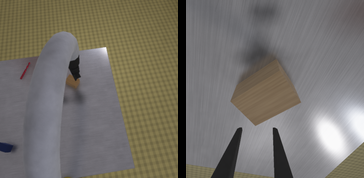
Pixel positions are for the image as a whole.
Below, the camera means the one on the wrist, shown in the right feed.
**Question:** Depth-wise, which is further back, point (359, 115) or the block at (265, 94)?
**Answer:** point (359, 115)

**Question:** Tell me the distance from the camera to point (196, 129).
**Answer:** 19.2 cm

**Question:** Camera-to-point (292, 111) range?
**Answer:** 18.8 cm

**Question:** From where the camera stands, is point (353, 101) or point (190, 159) closer?
**Answer:** point (353, 101)

**Question:** Can you measure the block at (265, 94) to point (292, 111)?
**Answer:** 7.6 cm

**Question:** How far apart, point to point, are point (278, 33) and point (353, 101)?
**Answer:** 14.2 cm

